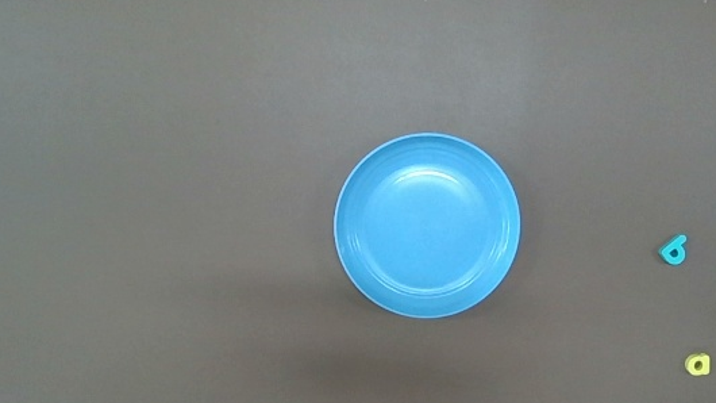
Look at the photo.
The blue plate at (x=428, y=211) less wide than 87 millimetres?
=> No.
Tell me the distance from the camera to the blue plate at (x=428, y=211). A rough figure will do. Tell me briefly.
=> Roughly 570 millimetres.
